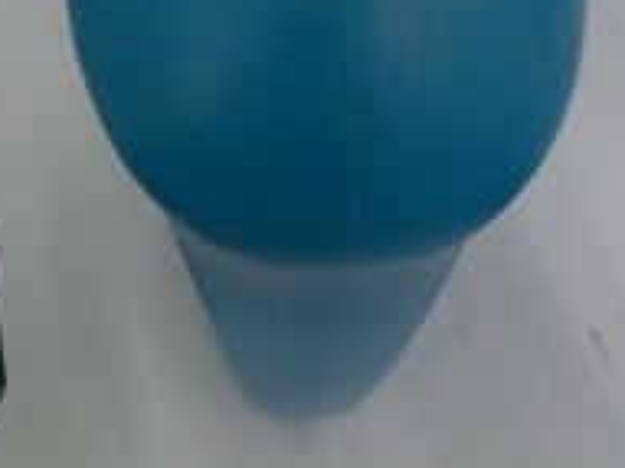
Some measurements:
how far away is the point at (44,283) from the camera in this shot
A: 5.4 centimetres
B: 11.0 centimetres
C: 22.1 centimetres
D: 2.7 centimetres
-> C
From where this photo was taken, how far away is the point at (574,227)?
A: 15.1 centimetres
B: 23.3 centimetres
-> B
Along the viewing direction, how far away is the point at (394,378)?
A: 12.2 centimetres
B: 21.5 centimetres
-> B
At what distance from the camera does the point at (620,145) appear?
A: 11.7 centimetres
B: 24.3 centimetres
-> B
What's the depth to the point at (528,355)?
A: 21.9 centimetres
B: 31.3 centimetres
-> A
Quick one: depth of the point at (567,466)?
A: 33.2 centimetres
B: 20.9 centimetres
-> B
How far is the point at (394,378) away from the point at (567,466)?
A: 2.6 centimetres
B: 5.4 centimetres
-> B
